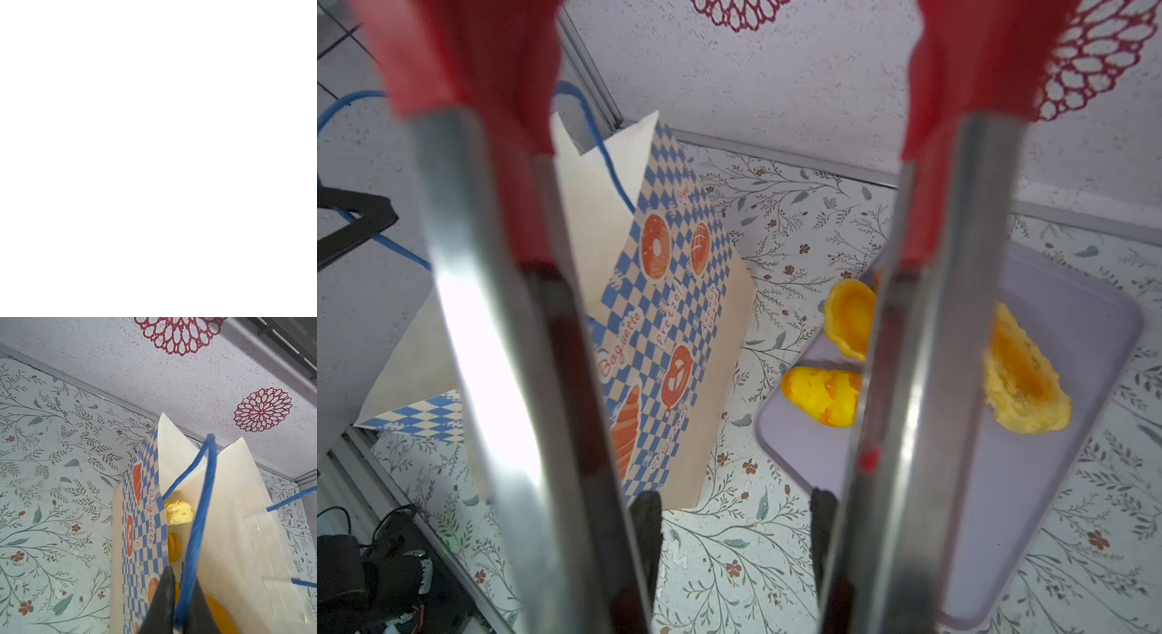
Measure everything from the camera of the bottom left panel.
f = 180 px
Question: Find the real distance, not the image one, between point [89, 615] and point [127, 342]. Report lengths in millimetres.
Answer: In the real scene, point [89, 615] and point [127, 342] are separated by 530 mm, point to point.

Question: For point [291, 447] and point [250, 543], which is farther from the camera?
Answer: Out of point [291, 447] and point [250, 543], the one further from the camera is point [291, 447].

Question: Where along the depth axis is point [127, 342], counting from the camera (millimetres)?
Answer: The distance between the camera and point [127, 342] comes out to 423 mm.

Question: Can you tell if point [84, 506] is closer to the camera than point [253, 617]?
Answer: No.

